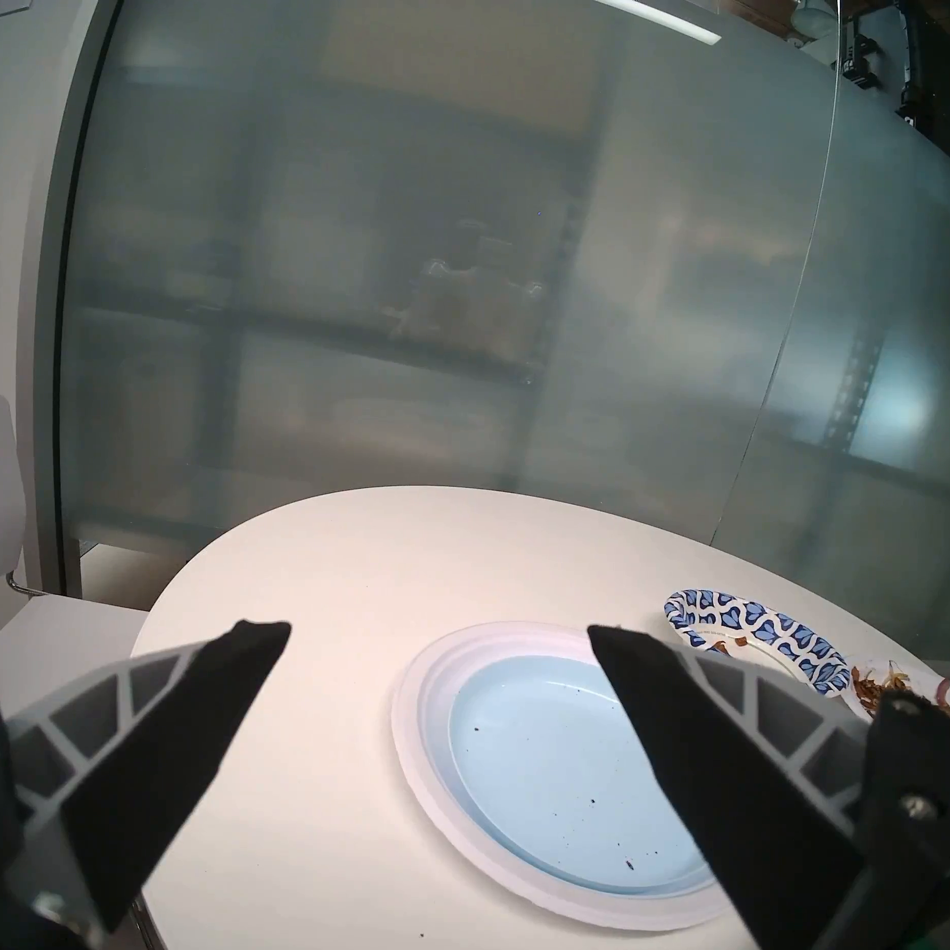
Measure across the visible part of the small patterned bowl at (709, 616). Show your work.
Actual size ≈ 18.2 cm
Opposite edges: (665, 602), (850, 671)
Apparent size = √((850 - 665)² + (671 - 602)²) = 197 px
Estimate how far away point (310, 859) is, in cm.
21.6
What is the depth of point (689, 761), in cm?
7.5
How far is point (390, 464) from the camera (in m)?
0.948
